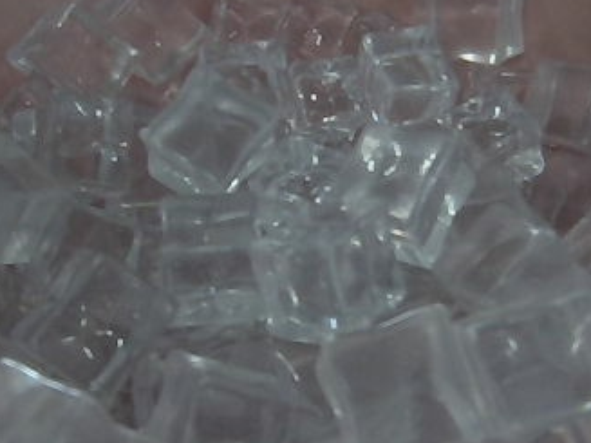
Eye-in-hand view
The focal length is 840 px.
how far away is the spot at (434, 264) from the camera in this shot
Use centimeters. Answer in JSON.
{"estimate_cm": 17.0}
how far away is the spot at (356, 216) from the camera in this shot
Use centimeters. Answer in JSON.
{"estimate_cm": 17.3}
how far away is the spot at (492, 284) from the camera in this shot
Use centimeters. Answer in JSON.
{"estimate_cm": 16.3}
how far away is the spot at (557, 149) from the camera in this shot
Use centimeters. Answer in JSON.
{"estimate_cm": 19.4}
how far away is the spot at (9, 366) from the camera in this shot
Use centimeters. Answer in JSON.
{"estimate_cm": 12.2}
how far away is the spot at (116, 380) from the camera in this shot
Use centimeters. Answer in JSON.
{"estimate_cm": 16.7}
